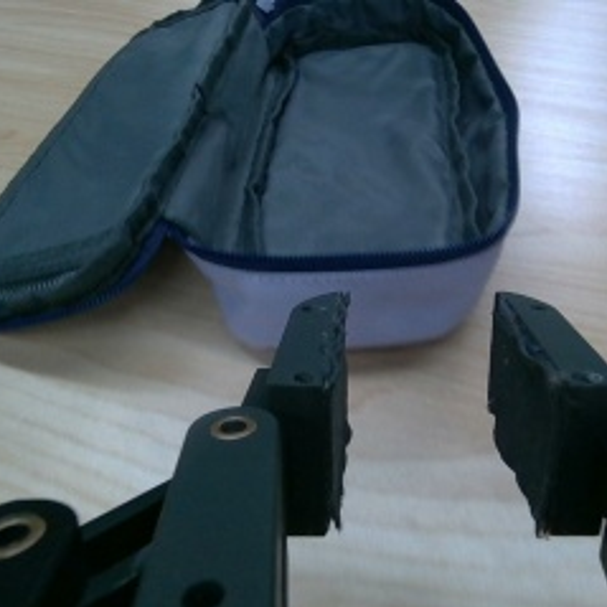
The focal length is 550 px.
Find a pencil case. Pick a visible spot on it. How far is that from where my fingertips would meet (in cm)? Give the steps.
Where the fingertips would meet: at (418, 336), depth ≈ 11.2 cm
Pencil case: at (346, 166), depth ≈ 26.5 cm
Forward = object depth - fingertip depth = 26.5 - 11.2 = 15.3 cm
Right of the fingertips ≈ -2.2 cm
Down from the fingertips ≈ -7.3 cm
Straight-line distance = sqrt(forward^2 + right^2 + down^2) = sqrt(15.3^2 + (-2.2)^2 + (-7.3)^2) = 17.1 cm
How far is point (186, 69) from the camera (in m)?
0.24
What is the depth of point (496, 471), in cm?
17.7
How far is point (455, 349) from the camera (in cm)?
20.5
